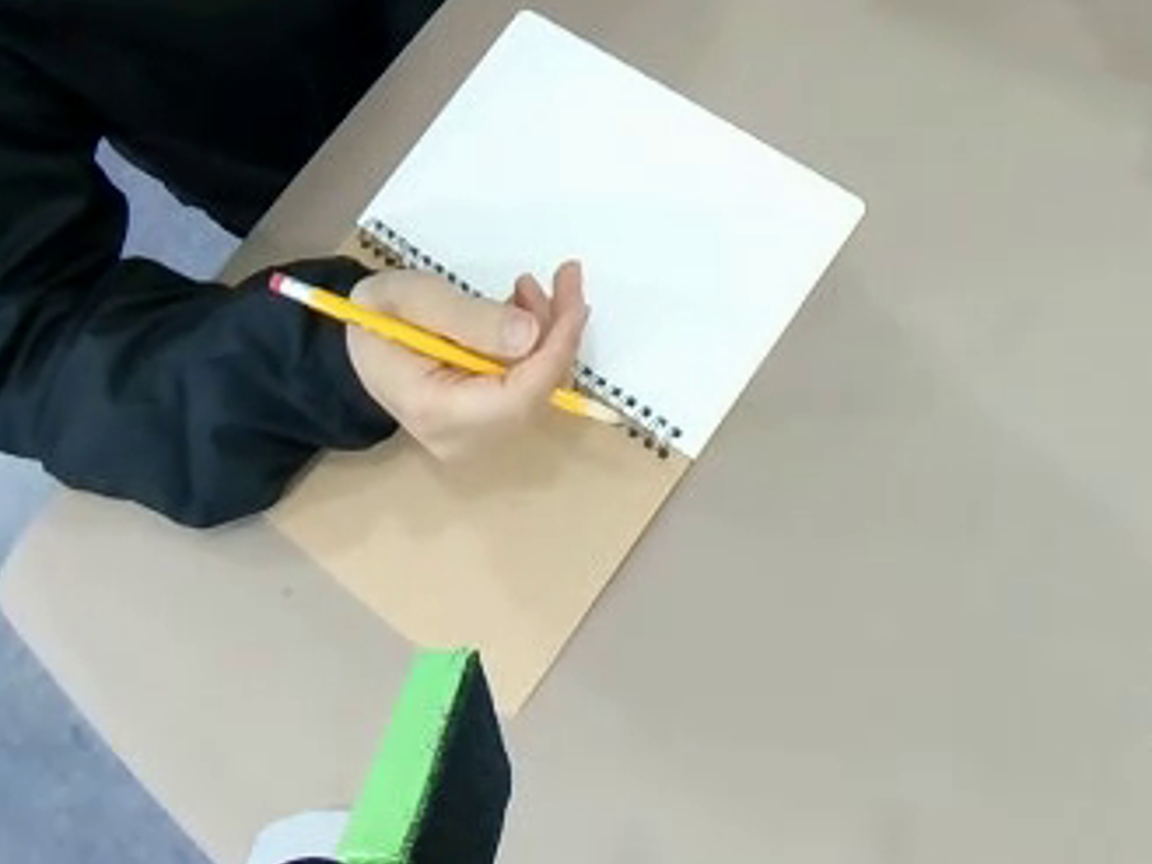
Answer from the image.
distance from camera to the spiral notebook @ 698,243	57.9 centimeters
